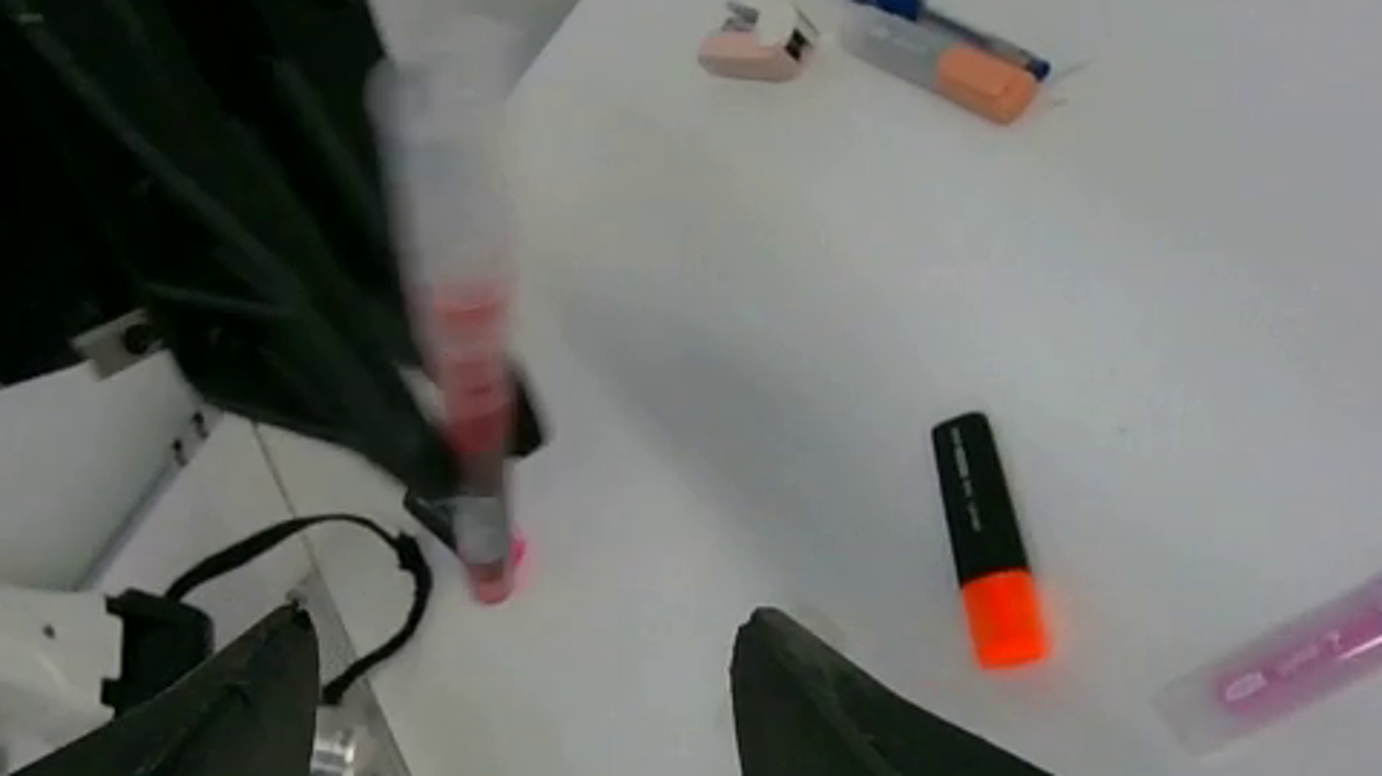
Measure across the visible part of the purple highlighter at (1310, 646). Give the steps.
Physical size ≈ 2.4 cm
Endpoints: (1296, 619), (1333, 690)
Apparent size = √((1333 - 1296)² + (690 - 619)²) = 80 px
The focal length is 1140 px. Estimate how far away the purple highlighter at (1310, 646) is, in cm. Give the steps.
Distance = focal length · physical size / apparent size = 1140 · 2.4 / 80 = 34.2 cm
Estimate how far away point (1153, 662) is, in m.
0.40
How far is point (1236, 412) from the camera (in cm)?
40.6
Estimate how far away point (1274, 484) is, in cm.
39.1
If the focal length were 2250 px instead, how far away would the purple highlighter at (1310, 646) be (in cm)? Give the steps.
Distance = focal length · physical size / apparent size = 2250 · 2.4 / 80 = 67.5 cm
